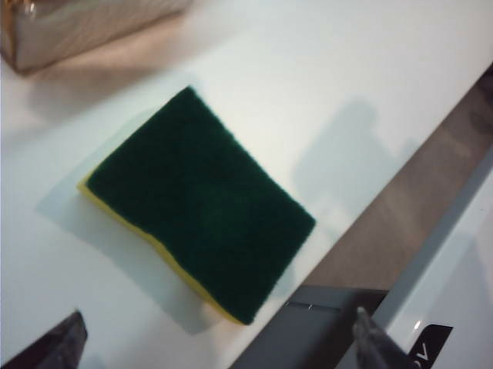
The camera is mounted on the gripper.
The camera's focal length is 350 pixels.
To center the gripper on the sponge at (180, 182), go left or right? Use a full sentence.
Relative to the end effector, the sponge falls on the left.
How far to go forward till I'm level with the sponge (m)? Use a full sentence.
The fingertips would draw even with the sponge after a forward move of 0.079 m.
